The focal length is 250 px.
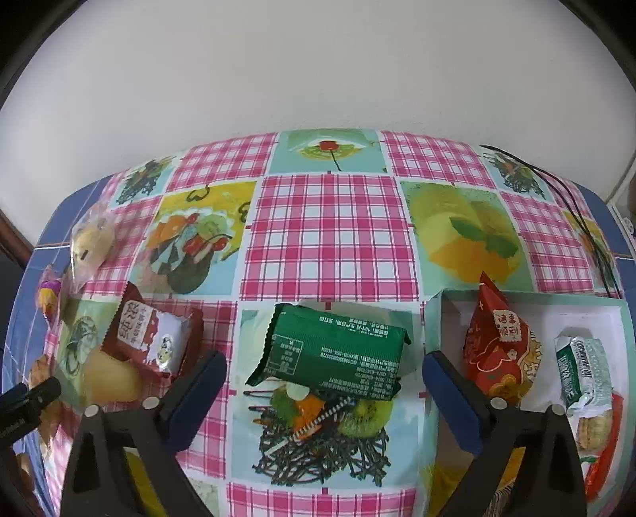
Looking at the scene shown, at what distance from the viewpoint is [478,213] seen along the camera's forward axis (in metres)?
0.18

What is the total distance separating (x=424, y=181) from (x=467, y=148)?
11.8 centimetres

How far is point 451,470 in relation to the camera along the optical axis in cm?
9.8

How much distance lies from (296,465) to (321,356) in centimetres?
7.1

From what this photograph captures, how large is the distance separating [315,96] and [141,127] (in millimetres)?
255

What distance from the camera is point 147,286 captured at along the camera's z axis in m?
0.17

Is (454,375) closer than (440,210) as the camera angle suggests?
Yes

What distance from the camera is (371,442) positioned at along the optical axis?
0.12 metres

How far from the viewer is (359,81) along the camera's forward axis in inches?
8.22

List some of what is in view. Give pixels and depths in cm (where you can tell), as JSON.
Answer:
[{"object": "tray", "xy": [445, 318]}, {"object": "glossy printed oilcloth", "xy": [330, 239], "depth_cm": 17.6}, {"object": "green packet", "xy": [334, 350], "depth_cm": 12.0}]

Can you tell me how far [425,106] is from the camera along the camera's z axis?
224 millimetres

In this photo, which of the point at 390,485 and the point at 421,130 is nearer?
the point at 390,485

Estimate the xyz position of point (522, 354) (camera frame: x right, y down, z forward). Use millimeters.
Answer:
(101, 38, 89)

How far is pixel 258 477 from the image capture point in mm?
107

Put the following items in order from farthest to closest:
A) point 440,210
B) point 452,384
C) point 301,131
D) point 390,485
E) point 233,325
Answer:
point 301,131
point 440,210
point 233,325
point 390,485
point 452,384

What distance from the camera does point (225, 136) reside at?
0.857ft

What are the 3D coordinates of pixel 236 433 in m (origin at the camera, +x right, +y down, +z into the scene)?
(-0.053, 0.093, 0.121)

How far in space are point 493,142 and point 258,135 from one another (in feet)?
1.05
